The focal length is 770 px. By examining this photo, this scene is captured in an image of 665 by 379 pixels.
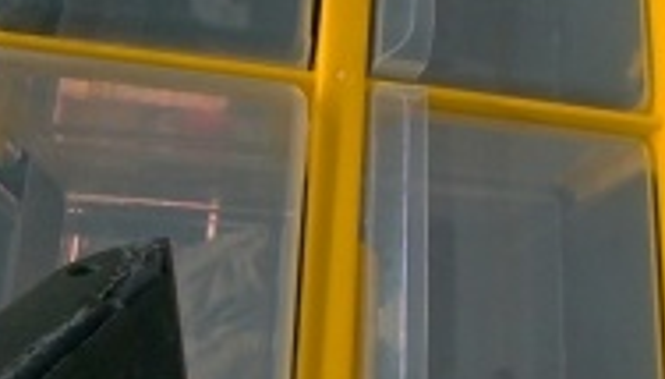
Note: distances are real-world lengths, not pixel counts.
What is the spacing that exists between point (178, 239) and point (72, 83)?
43 millimetres

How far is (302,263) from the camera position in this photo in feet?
0.594

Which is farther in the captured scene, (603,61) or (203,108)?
(603,61)

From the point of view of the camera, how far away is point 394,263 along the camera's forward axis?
0.582ft

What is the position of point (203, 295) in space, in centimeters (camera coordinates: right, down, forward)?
(-2.8, 2.4, 17.9)

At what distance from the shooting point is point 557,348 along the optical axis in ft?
0.611

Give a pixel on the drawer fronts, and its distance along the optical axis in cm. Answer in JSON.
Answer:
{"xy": [507, 341], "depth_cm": 18.5}

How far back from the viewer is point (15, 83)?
18.5cm

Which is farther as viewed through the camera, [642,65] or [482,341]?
[642,65]

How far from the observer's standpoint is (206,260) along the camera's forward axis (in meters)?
0.181

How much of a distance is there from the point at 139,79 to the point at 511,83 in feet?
0.303

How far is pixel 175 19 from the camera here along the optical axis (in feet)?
0.645

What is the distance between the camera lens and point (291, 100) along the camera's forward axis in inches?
7.54

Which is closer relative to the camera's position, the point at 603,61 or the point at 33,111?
the point at 33,111

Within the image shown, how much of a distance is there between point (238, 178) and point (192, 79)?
2.6cm

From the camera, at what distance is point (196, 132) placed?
0.188m

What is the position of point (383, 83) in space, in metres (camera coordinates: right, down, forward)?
(0.013, -0.026, 0.194)

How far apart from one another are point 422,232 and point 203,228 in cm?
5.0
